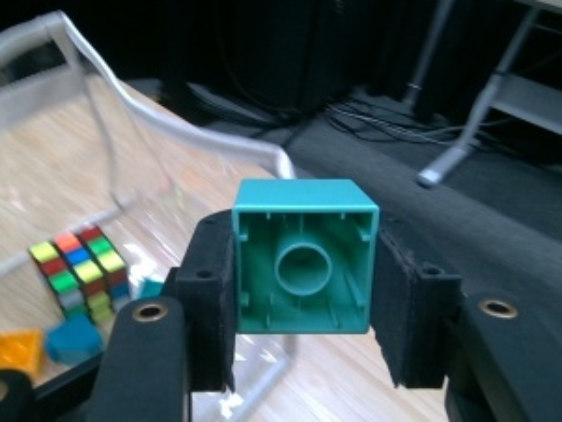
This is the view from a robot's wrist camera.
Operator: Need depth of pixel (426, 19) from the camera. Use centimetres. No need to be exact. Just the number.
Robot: 187
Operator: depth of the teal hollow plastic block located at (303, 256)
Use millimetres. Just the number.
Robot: 98
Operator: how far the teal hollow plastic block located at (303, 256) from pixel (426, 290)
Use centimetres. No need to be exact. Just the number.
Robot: 3
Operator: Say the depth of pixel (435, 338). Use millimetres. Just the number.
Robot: 73
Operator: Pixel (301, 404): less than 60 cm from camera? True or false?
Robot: True.
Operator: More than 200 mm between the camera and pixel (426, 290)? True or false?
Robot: False.
